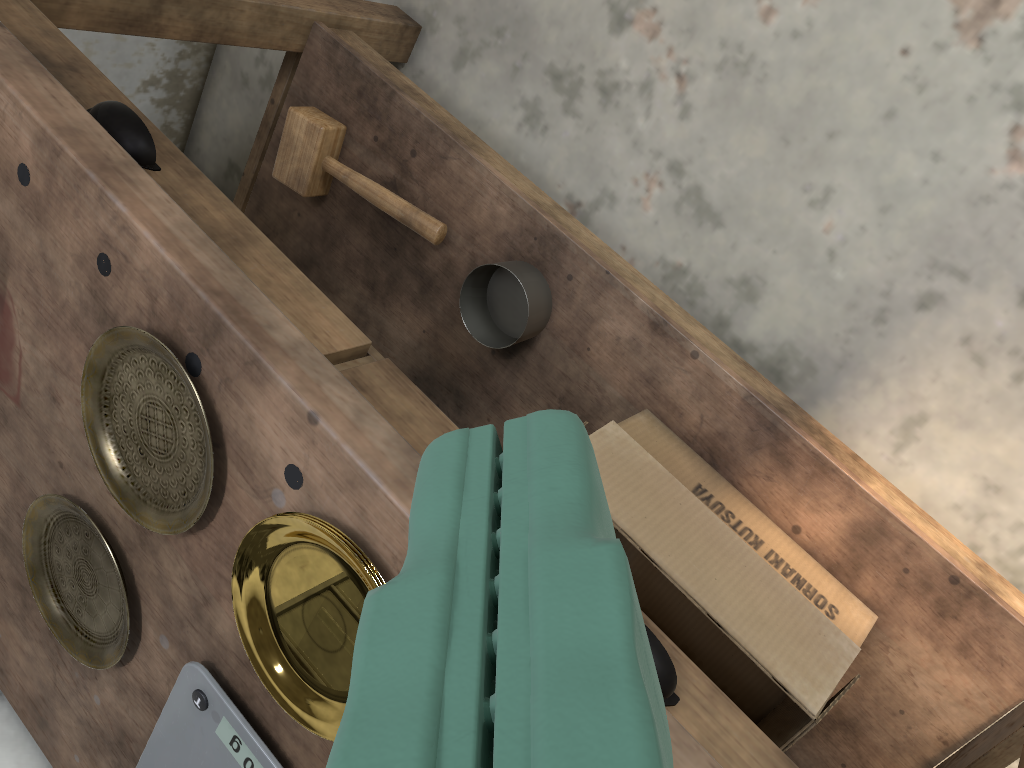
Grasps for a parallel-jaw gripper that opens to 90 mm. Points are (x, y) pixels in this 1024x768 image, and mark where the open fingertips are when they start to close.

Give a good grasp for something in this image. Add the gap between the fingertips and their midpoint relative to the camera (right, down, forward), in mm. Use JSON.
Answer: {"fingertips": [[525, 307], [556, 297]], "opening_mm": 52, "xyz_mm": [38, -108, 1214]}

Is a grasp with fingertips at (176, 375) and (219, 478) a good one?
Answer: No

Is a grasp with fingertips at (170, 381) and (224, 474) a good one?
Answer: No

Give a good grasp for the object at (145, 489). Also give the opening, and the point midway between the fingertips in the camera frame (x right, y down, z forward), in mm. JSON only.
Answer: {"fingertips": [[164, 436], [171, 329]], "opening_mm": 90, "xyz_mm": [-259, 0, 692]}

